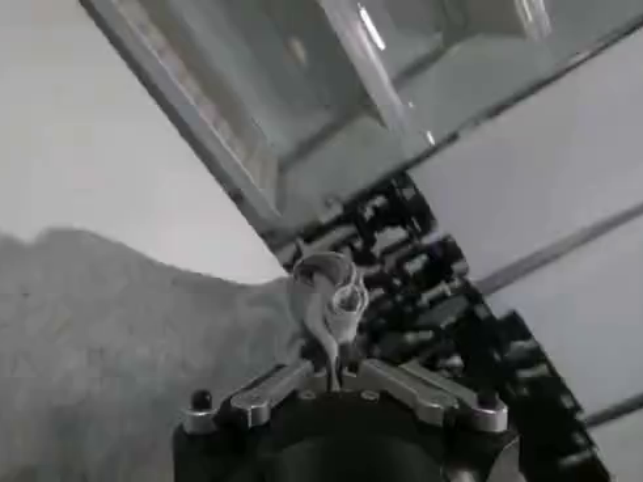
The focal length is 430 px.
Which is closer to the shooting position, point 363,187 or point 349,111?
point 363,187

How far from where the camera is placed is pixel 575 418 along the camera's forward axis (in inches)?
63.87

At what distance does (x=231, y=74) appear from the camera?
48.42 inches

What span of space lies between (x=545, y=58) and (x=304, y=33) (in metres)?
0.61

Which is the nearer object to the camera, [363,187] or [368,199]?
[363,187]

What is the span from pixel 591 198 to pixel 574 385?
1166 millimetres

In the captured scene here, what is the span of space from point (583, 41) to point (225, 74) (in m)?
0.87

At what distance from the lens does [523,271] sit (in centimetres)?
199.4

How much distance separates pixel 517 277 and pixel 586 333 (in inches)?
22.86

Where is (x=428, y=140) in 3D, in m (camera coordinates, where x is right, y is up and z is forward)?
(0.225, 0.211, 0.921)

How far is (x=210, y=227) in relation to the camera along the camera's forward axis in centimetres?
53.0

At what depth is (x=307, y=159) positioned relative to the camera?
128.2 cm

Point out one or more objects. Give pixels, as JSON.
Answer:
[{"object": "pinched tuft", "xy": [328, 295]}]

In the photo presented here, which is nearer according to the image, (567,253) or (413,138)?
(413,138)

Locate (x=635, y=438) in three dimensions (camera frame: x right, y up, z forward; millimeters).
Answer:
(1862, -1170, 2604)

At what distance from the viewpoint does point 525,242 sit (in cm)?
191.9

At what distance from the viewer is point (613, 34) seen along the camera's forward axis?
0.84m

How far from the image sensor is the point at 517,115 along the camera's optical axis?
63.41 inches
